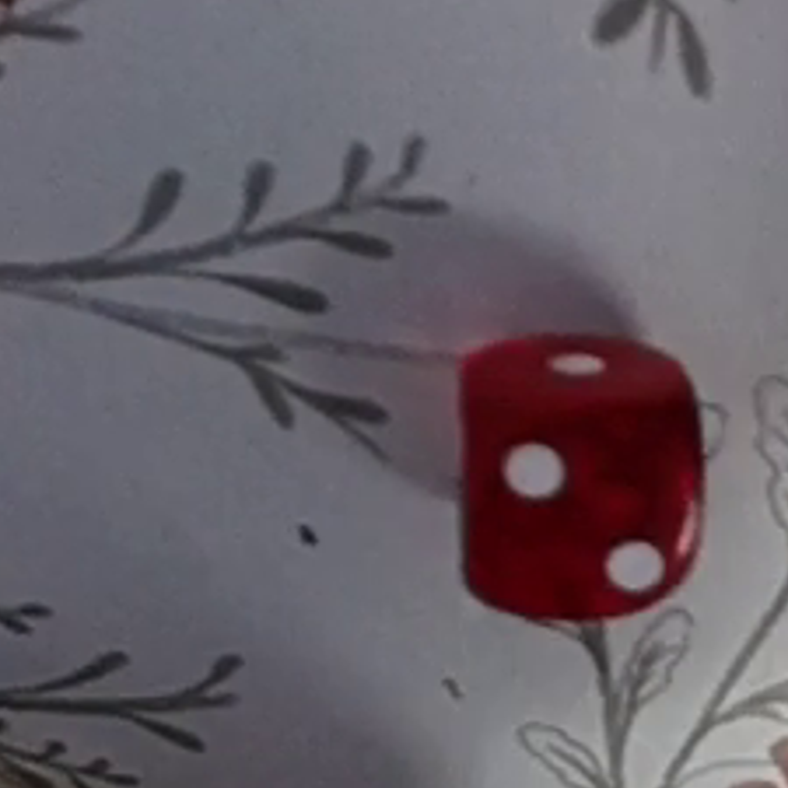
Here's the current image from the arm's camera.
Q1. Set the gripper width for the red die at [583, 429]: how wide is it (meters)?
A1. Around 0.015 m.

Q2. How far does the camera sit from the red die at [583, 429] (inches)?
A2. Around 2.9 in.

